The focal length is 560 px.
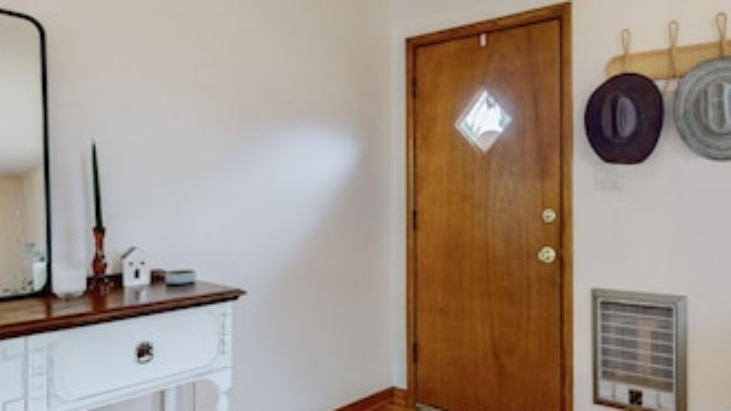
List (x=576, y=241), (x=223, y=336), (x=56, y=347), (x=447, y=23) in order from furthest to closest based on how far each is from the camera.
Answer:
(x=447, y=23) > (x=576, y=241) > (x=223, y=336) > (x=56, y=347)

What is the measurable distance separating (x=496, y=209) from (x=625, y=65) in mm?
911

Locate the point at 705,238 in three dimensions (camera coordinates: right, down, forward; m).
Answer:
(1.35, 0.13, 2.00)

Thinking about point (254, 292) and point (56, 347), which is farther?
point (254, 292)

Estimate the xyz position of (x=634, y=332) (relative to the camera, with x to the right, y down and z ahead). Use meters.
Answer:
(1.15, 0.54, 2.22)

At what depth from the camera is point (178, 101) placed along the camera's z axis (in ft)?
7.94

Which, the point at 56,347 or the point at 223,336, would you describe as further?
the point at 223,336

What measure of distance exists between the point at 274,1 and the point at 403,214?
4.12 ft

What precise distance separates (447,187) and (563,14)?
1.04 meters

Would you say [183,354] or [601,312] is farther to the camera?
[601,312]

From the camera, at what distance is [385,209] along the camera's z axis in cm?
322

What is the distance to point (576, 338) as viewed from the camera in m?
2.42

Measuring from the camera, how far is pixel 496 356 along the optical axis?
273 centimetres

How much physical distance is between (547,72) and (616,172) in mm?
574

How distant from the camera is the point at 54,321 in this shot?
1680mm

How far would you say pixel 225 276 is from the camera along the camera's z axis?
8.38 feet

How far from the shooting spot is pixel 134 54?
2.31 metres

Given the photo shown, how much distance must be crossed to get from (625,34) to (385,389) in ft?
7.38

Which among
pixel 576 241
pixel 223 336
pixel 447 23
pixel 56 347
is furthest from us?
pixel 447 23

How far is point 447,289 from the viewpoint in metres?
2.96

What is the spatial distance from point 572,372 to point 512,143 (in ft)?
3.61

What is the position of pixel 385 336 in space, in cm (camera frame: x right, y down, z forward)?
(15, 74, 324)

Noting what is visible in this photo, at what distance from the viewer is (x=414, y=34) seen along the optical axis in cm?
310
